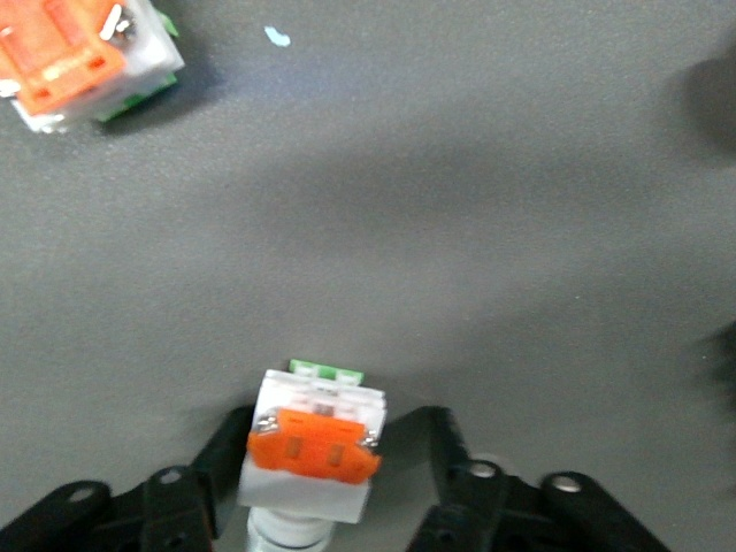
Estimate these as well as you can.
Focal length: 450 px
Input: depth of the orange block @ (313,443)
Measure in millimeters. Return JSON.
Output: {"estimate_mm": 123}
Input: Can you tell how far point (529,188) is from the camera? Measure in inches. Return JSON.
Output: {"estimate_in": 5.2}
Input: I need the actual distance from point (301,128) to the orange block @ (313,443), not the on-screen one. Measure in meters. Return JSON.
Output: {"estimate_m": 0.088}
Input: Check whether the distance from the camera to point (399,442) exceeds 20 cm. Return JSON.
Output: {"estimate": false}
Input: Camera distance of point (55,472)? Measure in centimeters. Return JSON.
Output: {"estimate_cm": 15.4}
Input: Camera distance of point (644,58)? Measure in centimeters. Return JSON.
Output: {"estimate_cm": 12.3}
